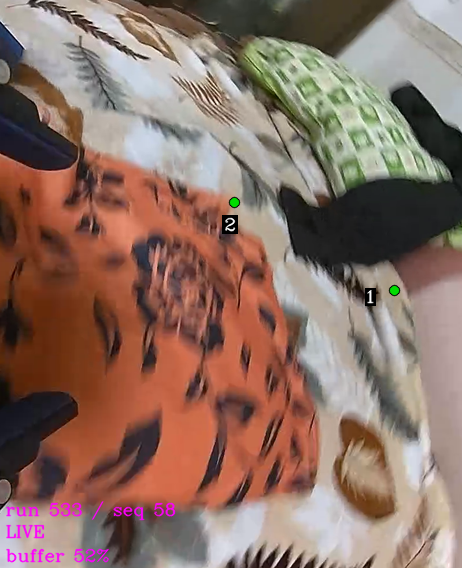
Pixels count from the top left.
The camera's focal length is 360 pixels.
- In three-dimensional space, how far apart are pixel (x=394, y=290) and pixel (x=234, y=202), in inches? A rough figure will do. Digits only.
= 13
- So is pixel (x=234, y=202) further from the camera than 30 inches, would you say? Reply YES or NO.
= NO
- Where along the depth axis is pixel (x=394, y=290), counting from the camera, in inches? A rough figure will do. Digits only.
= 21
